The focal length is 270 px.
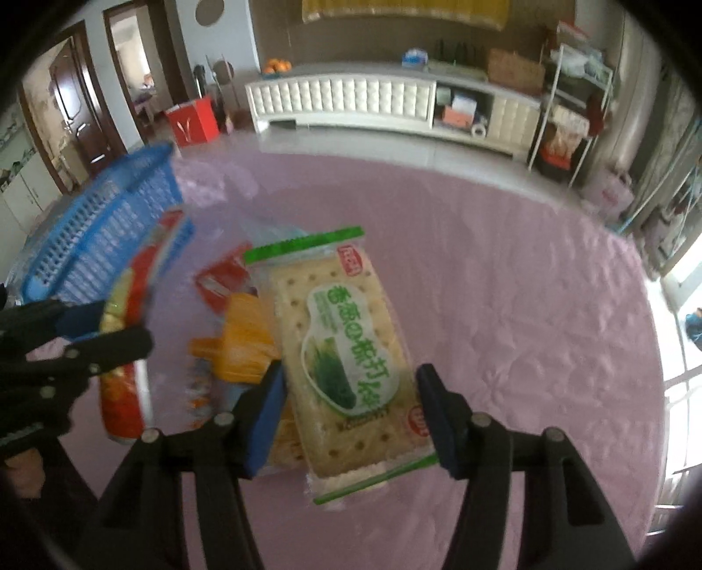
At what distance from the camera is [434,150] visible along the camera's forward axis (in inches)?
46.61

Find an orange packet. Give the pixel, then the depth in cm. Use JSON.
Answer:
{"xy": [246, 347], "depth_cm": 15.0}

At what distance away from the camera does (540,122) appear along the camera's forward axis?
35.03 inches

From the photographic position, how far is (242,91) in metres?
1.43

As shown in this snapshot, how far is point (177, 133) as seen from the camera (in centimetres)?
140.9

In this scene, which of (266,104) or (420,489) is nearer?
(420,489)

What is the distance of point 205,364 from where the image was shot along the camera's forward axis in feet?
0.61

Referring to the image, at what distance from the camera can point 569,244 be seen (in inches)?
10.26

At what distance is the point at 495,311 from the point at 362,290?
0.531ft

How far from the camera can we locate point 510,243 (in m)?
0.27

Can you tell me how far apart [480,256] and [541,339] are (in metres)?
0.11

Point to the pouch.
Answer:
(123, 402)

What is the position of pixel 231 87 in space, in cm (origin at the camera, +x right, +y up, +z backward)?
(-89.5, 155.6, -137.4)

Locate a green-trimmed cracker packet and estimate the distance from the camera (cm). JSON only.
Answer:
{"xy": [347, 351], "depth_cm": 10.9}

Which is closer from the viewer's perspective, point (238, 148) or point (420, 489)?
point (420, 489)

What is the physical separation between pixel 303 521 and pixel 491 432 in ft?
0.53

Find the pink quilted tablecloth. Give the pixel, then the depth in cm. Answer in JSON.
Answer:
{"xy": [527, 307], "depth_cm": 22.1}

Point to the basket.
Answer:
(105, 237)

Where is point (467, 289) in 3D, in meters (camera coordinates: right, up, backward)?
(0.108, 0.008, -0.236)

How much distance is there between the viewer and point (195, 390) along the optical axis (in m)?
0.17

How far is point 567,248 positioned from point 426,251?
0.656 ft

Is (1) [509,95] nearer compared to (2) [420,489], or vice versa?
(2) [420,489]
